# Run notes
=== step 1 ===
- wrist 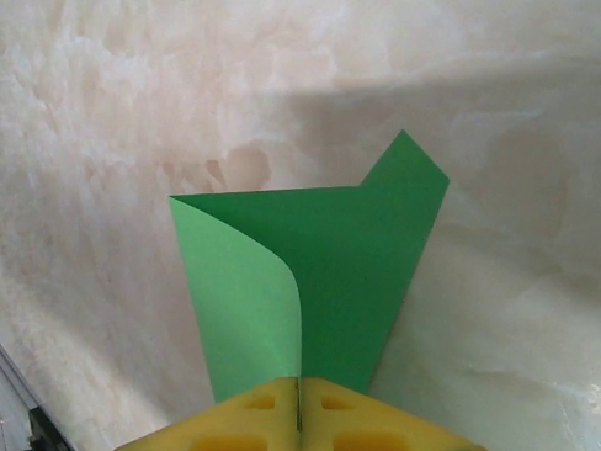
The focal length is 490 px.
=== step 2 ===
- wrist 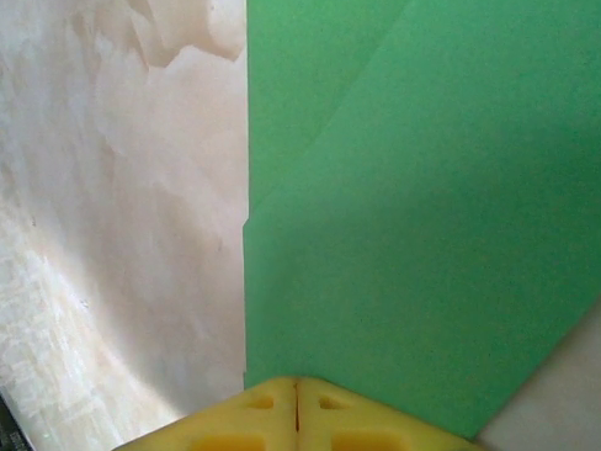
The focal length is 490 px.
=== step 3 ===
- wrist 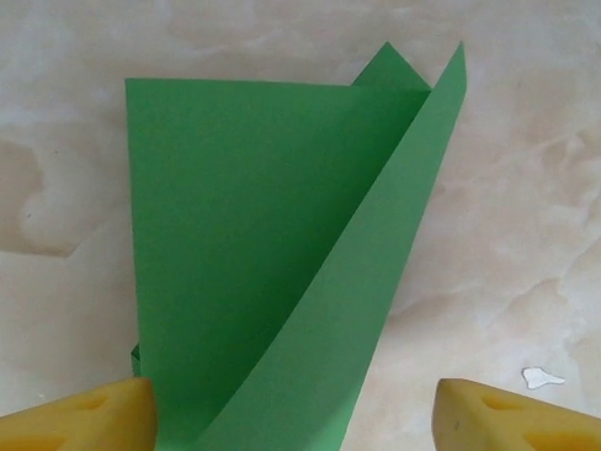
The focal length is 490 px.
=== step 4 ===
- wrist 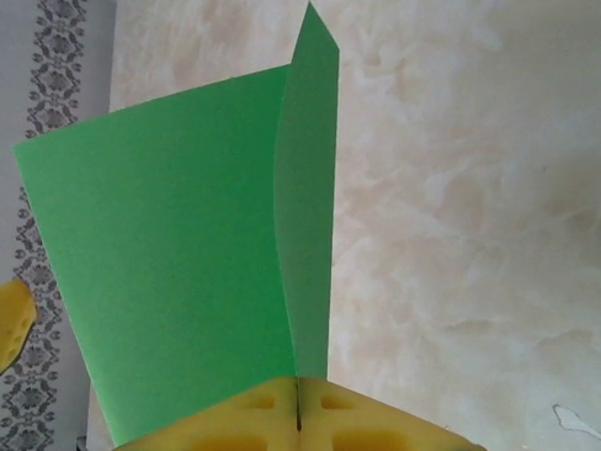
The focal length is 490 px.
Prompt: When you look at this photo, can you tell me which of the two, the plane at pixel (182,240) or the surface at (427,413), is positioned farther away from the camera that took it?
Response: surface at (427,413)

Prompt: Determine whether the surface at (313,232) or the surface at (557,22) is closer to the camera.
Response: surface at (313,232)

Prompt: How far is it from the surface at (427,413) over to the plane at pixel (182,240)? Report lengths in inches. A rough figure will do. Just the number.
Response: 6

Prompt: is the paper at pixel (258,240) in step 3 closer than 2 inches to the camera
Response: No.

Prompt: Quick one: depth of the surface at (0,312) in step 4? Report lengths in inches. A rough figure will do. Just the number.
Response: 12

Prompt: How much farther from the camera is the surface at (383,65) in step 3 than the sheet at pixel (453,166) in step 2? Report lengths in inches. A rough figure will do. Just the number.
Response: 2

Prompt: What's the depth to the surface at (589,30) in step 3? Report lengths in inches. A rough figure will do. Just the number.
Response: 6

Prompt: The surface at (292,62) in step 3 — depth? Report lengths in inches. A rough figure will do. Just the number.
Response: 5

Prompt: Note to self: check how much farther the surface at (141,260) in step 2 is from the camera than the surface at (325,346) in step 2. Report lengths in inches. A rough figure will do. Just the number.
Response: 2

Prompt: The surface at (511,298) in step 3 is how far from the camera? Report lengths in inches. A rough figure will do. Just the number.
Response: 6

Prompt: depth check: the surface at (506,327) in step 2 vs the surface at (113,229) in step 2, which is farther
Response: surface at (113,229) in step 2

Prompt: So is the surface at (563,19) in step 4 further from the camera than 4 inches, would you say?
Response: Yes.

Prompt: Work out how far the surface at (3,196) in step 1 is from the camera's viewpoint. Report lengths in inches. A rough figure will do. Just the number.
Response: 18

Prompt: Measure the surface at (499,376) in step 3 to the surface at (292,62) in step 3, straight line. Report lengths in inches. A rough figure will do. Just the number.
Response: 4

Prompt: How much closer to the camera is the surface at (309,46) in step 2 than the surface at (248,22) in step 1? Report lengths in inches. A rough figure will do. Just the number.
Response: 4

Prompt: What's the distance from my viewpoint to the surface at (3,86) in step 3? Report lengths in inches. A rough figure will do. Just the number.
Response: 4

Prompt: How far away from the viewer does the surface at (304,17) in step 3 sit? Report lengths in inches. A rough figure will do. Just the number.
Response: 5

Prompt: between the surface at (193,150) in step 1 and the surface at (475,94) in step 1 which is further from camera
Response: surface at (193,150) in step 1

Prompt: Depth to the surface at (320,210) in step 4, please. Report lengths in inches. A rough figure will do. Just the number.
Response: 5

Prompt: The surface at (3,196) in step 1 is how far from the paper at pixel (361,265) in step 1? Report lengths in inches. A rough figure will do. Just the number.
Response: 17

